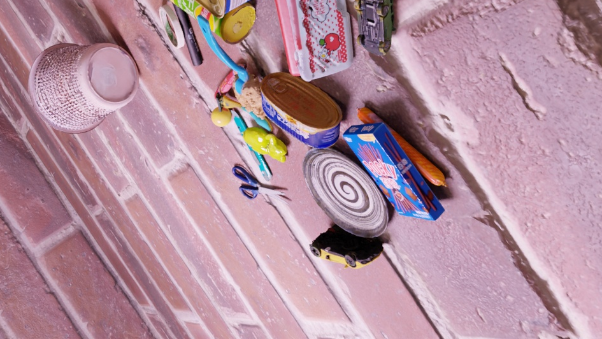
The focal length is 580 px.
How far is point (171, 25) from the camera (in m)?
1.109
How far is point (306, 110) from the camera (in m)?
0.883
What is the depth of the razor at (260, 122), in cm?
107.7
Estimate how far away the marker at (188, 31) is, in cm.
109.9
